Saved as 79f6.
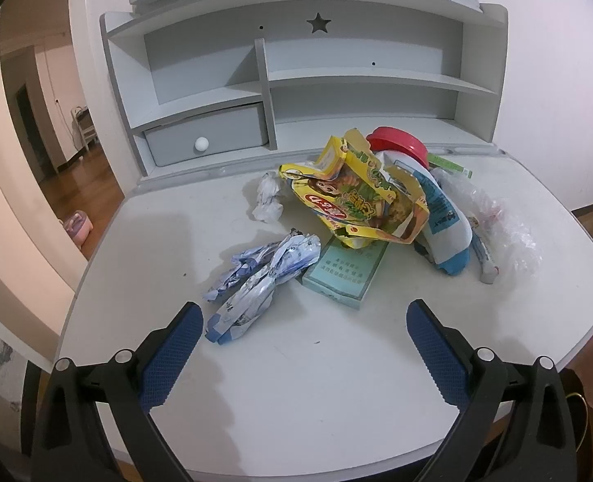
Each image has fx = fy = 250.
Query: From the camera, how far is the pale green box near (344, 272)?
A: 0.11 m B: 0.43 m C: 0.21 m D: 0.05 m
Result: C
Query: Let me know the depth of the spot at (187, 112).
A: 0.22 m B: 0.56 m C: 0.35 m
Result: C
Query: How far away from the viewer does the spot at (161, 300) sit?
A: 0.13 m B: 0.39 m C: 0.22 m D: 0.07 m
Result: C
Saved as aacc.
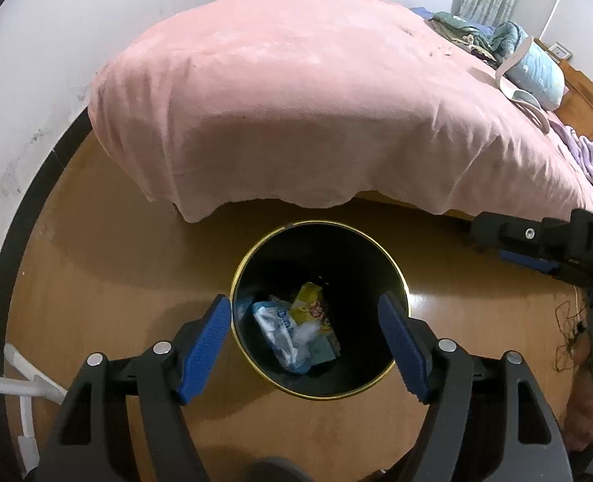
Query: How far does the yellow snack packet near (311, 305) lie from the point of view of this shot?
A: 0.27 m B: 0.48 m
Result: B
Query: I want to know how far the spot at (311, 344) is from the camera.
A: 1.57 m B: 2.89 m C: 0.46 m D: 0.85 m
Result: C
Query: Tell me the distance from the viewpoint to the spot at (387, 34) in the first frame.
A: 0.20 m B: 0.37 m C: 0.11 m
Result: B
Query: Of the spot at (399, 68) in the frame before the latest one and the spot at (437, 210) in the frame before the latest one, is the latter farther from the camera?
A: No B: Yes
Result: A
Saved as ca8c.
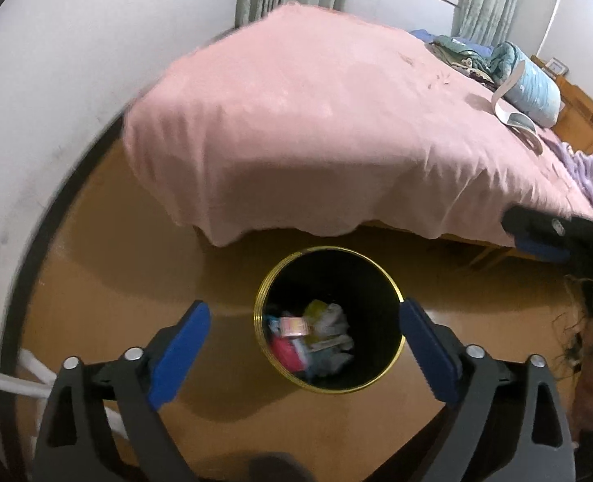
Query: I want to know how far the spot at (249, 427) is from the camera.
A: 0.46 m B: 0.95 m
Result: A
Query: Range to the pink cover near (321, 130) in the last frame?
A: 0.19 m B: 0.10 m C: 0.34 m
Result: C
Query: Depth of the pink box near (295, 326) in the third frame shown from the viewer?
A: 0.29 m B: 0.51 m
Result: B
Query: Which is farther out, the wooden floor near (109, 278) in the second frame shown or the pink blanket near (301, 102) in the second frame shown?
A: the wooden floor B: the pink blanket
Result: A
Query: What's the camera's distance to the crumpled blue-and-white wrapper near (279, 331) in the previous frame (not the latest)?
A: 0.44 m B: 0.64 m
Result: A
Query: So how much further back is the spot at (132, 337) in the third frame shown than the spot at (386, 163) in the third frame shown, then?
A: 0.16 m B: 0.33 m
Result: A
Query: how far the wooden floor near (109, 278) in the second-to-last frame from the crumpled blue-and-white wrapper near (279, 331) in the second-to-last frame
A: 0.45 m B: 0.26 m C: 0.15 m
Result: A
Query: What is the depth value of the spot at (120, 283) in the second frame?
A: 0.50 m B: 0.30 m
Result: A
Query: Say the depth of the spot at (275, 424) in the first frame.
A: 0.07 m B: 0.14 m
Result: B
